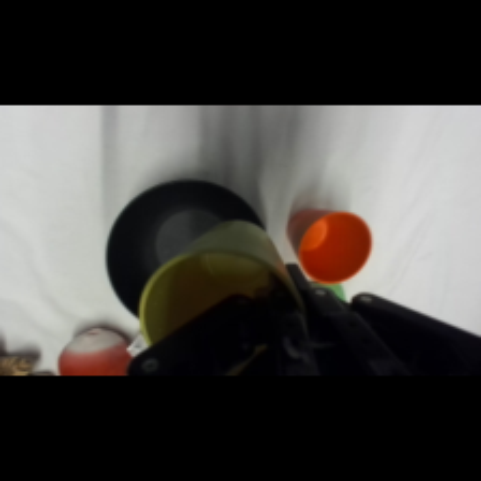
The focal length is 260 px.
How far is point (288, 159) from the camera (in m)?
0.322
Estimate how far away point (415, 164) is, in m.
0.342
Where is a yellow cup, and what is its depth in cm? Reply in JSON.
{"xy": [209, 284], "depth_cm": 18.6}
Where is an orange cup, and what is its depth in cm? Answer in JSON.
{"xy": [333, 245], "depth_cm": 32.0}
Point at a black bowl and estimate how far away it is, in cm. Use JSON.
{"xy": [162, 230], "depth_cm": 32.0}
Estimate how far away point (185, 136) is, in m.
0.301
